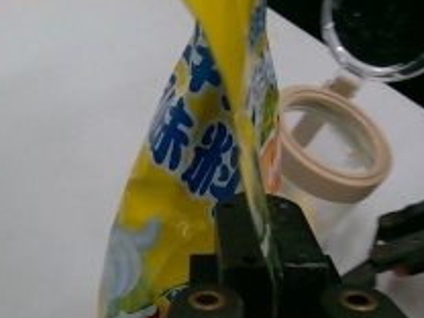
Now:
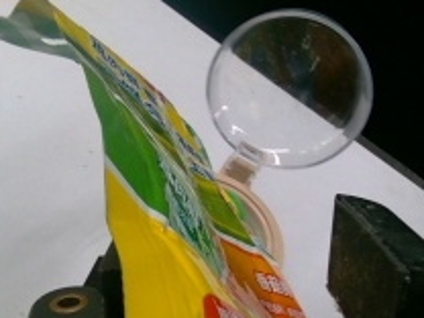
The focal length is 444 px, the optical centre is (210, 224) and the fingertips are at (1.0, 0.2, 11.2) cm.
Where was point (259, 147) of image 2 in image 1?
[363, 65]
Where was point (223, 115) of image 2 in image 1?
[329, 33]
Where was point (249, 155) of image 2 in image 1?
[354, 71]
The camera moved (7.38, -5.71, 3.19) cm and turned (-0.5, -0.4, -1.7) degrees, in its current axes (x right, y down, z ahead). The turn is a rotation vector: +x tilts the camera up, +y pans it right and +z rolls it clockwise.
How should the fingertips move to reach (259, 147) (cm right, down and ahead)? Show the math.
Match in image 1: (363, 65)
Lens distortion: small
Corrected for the turn = (363, 65) rotated by (0.5, 0.4, 1.7) degrees = (372, 65)
Disparity in x = 372 - 259 = 113 px
Pixels from centre = 372 - 210 = 162 px
Depth = (focal length * move right - pixels from centre * move ahead) / disparity = (444 * 7.38 - 162 * 3.19) / 113 = (3276.72 - 516.78) / 113 = 2759.94 / 113 = 24.4 cm
Right of the camera = (x - centre x) * depth / focal length = (259 - 210) * 24.4 / 444 = 2.7 cm
Down from the camera = (y - centre y) * depth / focal length = (147 - 224) * 24.4 / 444 = -4.2 cm
From the fingertips = (right, down, depth) - fingertips = (2.7, -4.2, 24.4) - (1.0, 0.2, 11.2) = (1.7, -4.4, 13.2) cm
Would the fingertips close on that exact spot? no
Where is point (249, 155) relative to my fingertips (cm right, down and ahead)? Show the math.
Match in image 1: (354, 71)
Lens distortion: small
Corrected for the turn = (354, 71) rotated by (0.5, 0.4, 1.7) degrees = (362, 71)
Disparity in x = 362 - 249 = 113 px
Pixels from centre = 362 - 210 = 152 px
Depth = (focal length * move right - pixels from centre * move ahead) / disparity = (444 * 7.38 - 152 * 3.19) / 113 = (3276.72 - 484.88) / 113 = 2791.84 / 113 = 24.7 cm
Right of the camera = (x - centre x) * depth / focal length = (249 - 210) * 24.7 / 444 = 2.2 cm
Down from the camera = (y - centre y) * depth / focal length = (155 - 224) * 24.7 / 444 = -3.8 cm
From the fingertips = (right, down, depth) - fingertips = (2.2, -3.8, 24.7) - (1.0, 0.2, 11.2) = (1.2, -4.0, 13.5) cm
Would the fingertips close on that exact spot? no
